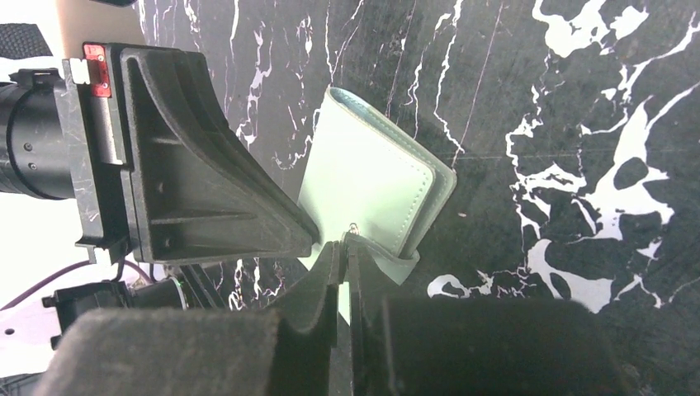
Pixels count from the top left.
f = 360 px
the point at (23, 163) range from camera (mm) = 162
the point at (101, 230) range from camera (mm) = 160
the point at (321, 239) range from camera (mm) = 197
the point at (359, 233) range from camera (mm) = 173
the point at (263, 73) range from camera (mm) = 240
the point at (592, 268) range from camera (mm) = 114
